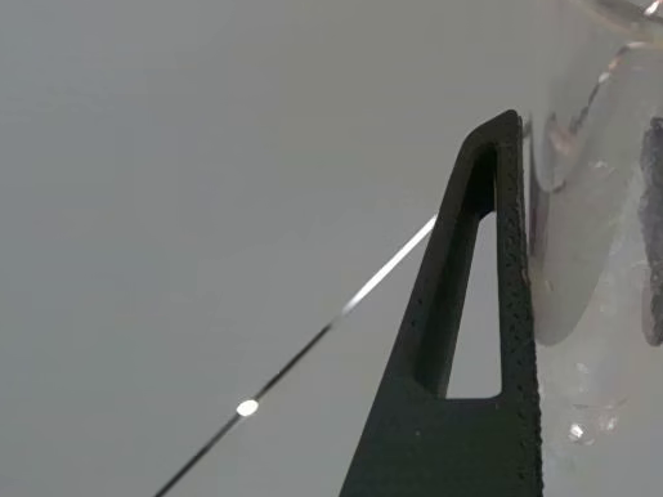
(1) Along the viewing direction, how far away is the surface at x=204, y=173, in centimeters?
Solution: Approx. 44.0cm.
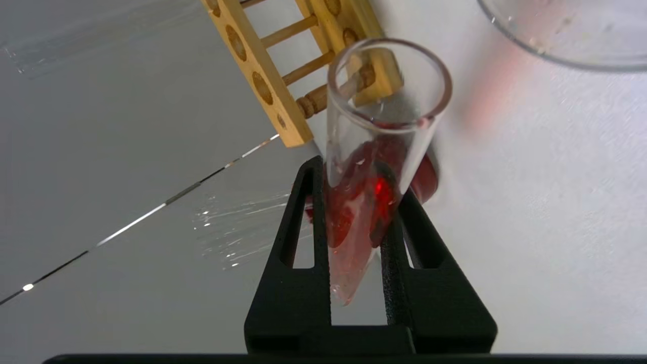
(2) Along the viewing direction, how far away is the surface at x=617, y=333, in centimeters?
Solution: Approx. 20.4cm.
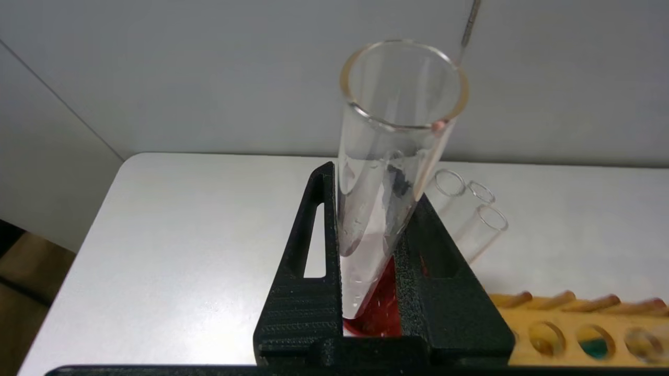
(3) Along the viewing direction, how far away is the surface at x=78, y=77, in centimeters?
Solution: Approx. 34.3cm.
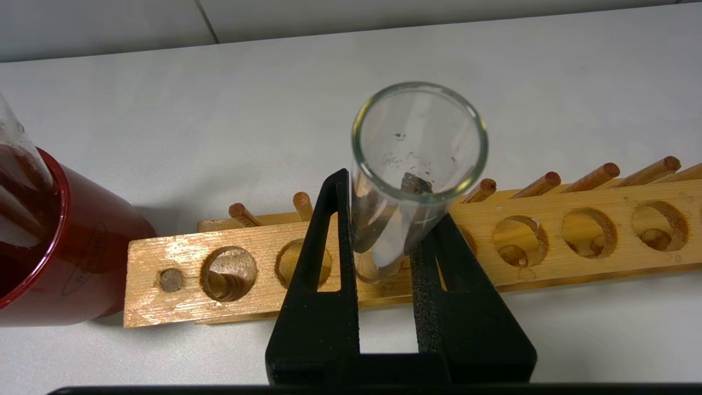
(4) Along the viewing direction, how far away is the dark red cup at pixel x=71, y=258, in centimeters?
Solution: Approx. 15.5cm.
